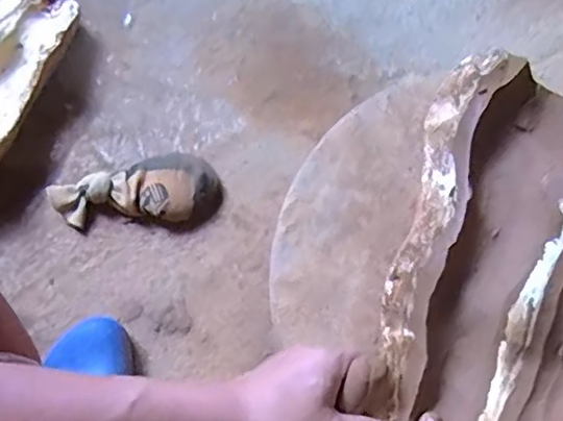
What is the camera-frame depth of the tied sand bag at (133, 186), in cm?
79.7
